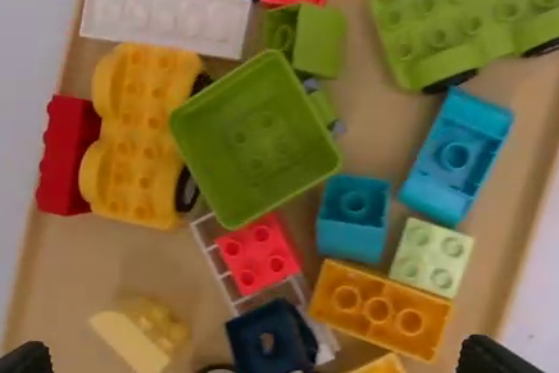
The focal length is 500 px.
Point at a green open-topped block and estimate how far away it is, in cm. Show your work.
Location: (255, 141)
Opposite edges: (193, 177), (314, 102)
Span in pixels = √((314 − 193)² + (177 − 102)²) = 142 px
Physical span ≈ 6.7 cm
Depth = focal length × physical span / span in pixels = 500 × 6.7 / 142 = 23.6 cm
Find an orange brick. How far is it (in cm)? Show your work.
Location: (382, 313)
Opposite edges: (317, 287), (442, 333)
Span in pixels = √((442 − 317)² + (333 − 287)²) = 133 px
Physical span ≈ 6.3 cm
Depth = focal length × physical span / span in pixels = 500 × 6.3 / 133 = 23.7 cm
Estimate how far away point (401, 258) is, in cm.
24.5
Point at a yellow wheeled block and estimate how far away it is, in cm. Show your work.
Location: (137, 109)
Opposite edges: (125, 222), (152, 47)
Span in pixels = √((152 − 125)² + (222 − 47)²) = 177 px
Physical span ≈ 9.6 cm
Depth = focal length × physical span / span in pixels = 500 × 9.6 / 177 = 27.1 cm
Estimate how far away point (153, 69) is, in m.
0.27
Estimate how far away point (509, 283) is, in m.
0.25
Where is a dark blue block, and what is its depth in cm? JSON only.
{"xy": [271, 341], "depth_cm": 25.0}
